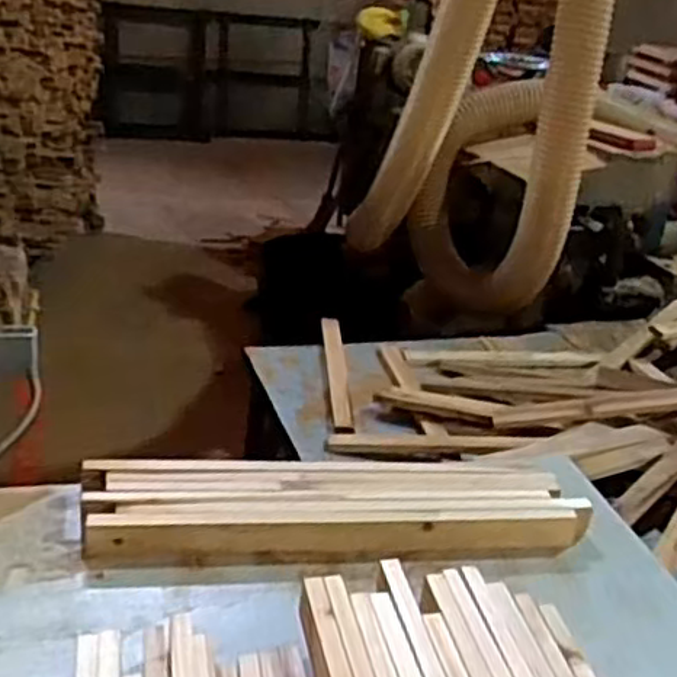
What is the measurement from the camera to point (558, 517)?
914 millimetres

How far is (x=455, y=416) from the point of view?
1.590 metres

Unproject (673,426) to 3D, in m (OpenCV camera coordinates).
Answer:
(0.575, 0.151, 1.479)

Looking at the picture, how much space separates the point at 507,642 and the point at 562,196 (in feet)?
4.541

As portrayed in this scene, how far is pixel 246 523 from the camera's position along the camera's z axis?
0.871 metres

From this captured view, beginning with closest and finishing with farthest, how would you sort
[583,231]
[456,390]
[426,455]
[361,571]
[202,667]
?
1. [202,667]
2. [361,571]
3. [426,455]
4. [456,390]
5. [583,231]

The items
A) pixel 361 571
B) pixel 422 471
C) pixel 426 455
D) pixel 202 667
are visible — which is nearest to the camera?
pixel 202 667

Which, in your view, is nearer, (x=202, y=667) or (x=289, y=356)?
(x=202, y=667)

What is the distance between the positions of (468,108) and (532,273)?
20.45 inches

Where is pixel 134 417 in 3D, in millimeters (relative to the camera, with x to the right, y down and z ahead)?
(-623, 241, 2704)

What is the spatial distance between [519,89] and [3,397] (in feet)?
5.720

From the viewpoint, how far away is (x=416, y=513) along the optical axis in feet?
2.966

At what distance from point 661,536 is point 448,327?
1029mm

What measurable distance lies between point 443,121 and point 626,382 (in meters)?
0.755

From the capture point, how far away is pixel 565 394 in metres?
1.655

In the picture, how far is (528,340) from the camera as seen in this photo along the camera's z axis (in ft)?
6.402

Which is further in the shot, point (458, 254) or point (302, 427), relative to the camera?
point (458, 254)

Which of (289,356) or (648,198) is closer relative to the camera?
(289,356)

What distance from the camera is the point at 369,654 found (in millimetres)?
673

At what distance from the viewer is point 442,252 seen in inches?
89.73

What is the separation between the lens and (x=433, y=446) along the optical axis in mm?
1548

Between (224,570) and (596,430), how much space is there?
80.3 cm

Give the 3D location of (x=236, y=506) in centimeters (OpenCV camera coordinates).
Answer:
(-10.2, 16.8, 88.7)
